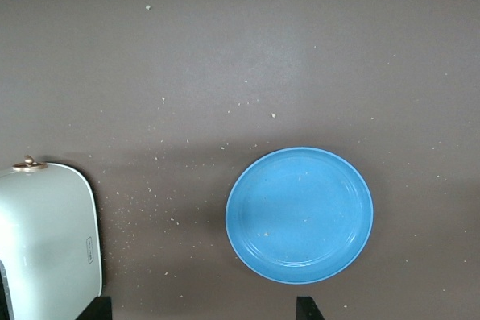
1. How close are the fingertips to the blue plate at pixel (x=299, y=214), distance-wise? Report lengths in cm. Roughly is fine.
approx. 30cm
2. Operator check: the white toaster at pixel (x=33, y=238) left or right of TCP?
left
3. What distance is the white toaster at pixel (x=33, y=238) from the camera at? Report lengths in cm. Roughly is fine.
approx. 32cm
